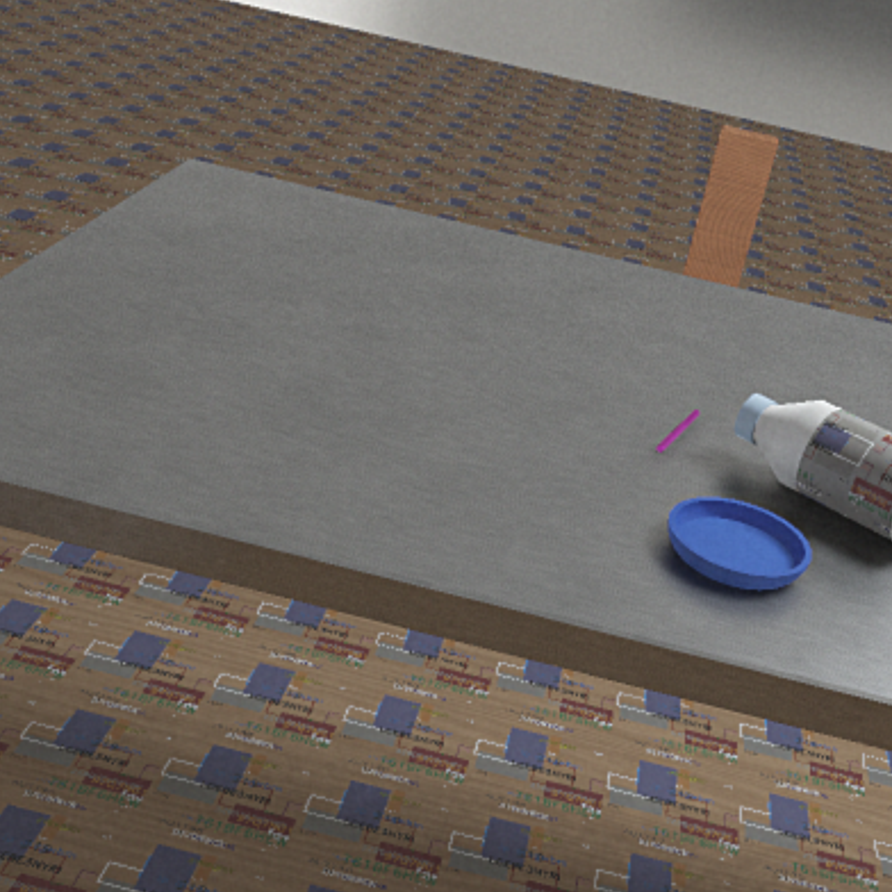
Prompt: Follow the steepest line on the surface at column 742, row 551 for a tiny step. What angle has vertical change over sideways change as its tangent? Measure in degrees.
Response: 0 degrees

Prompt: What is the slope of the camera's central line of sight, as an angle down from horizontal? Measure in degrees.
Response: 27 degrees

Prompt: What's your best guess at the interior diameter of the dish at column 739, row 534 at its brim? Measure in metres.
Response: 0.074m

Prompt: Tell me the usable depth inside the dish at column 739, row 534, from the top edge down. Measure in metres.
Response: 0.010m

